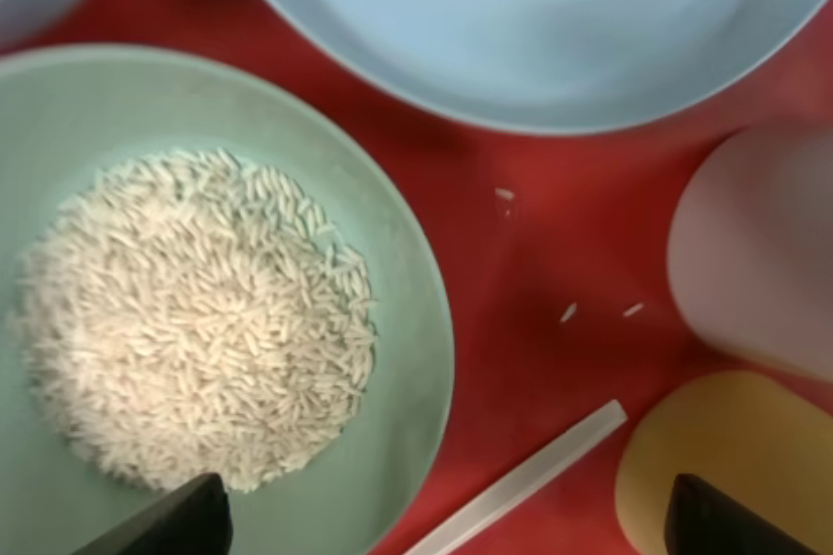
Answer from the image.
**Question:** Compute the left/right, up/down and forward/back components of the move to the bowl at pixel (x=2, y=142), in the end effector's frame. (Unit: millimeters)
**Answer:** 89 to the left / 51 up / 44 forward

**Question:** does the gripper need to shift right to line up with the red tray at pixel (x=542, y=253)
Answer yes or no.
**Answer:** Yes.

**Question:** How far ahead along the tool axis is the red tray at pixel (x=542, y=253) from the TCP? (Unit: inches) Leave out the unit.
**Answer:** 3.5

